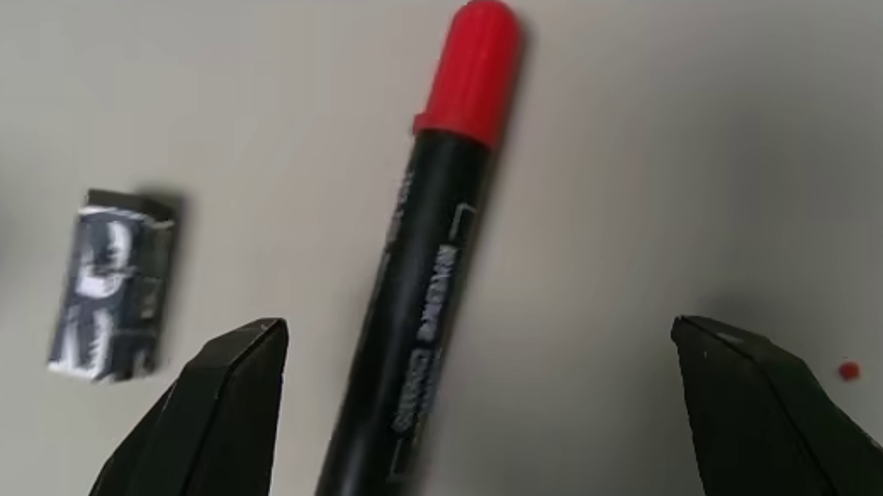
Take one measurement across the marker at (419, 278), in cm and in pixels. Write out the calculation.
Actual size ≈ 2.0 cm
Edge pixels: (378, 267), (464, 290)
Size in pixels = √((464 − 378)² + (290 − 267)²) = 89 px
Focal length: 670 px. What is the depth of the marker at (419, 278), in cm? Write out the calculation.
Distance from the camera = focal length × actual size ÷ size in pixels = 670 × 2.0 ÷ 89 = 15.1 cm
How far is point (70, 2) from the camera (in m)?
0.164
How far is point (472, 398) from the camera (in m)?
0.150
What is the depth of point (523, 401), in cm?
14.8
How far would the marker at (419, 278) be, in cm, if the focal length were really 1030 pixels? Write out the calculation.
Distance from the camera = focal length × actual size ÷ size in pixels = 1030 × 2.0 ÷ 89 = 23.1 cm
